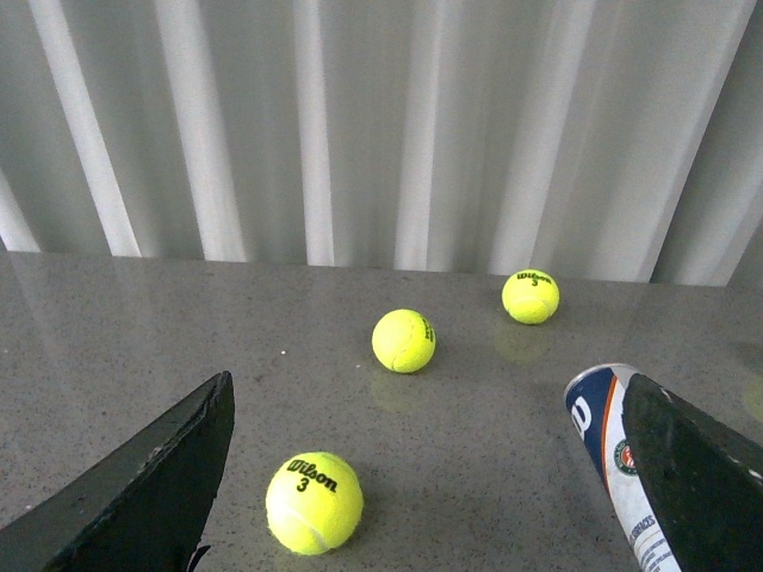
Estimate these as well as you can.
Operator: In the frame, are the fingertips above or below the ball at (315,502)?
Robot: above
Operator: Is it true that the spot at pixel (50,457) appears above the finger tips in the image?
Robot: no
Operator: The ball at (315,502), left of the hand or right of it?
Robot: left
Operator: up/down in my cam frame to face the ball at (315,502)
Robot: down
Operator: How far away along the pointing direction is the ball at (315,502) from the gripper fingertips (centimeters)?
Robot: 12.4
